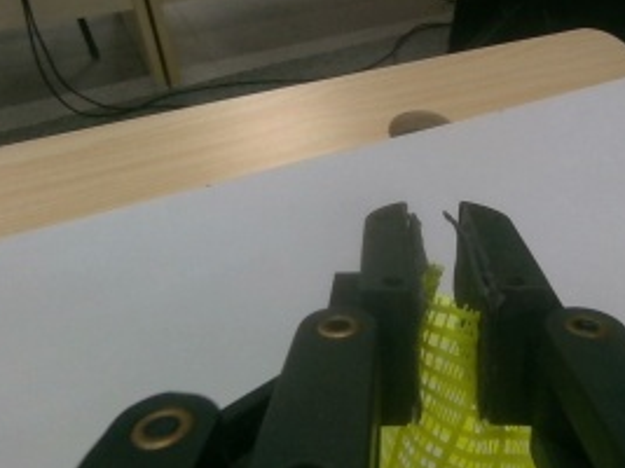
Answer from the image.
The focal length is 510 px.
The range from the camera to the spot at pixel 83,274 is 256 mm.
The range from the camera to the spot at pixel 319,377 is 64 mm.
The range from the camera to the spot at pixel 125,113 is 1428 mm.
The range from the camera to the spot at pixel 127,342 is 232 mm.
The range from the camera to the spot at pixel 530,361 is 75 mm.
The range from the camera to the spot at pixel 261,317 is 239 mm.
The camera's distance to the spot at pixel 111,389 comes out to 219 mm.
